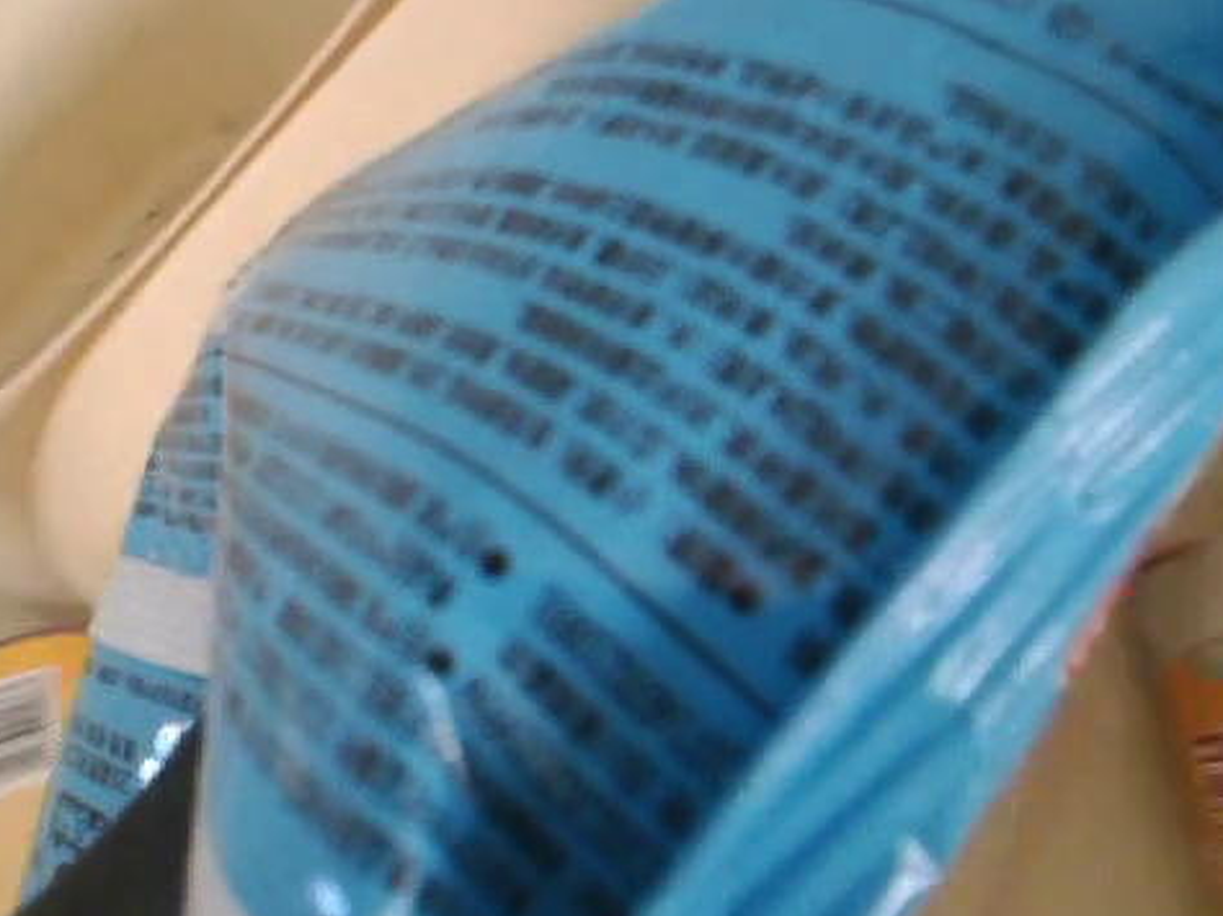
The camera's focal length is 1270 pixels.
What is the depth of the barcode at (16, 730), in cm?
38.3
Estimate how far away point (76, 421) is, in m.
0.34
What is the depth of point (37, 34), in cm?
48.8
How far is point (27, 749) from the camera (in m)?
0.36
